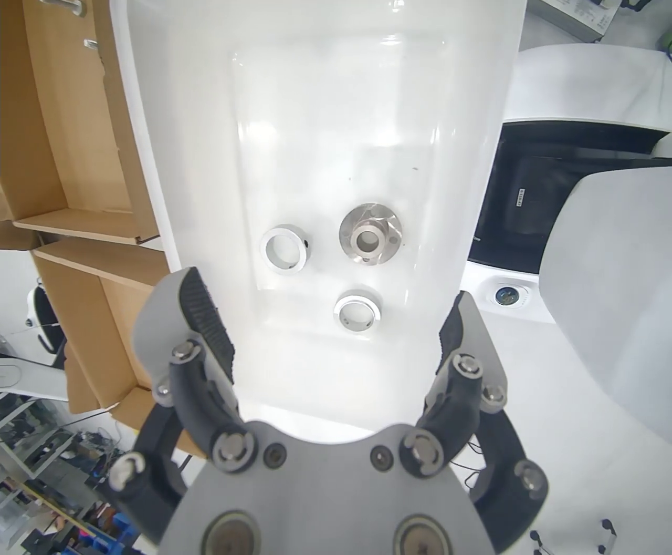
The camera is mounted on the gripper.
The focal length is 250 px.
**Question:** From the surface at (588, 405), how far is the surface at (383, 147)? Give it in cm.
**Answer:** 160.1 cm

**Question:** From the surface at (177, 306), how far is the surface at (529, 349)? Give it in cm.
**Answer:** 131.3 cm

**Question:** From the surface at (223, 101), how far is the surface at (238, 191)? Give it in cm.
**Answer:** 7.7 cm

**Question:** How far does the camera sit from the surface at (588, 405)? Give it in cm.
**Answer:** 105.7 cm

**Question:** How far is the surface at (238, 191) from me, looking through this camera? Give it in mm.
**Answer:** 246 mm

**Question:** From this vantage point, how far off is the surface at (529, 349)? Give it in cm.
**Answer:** 100.5 cm

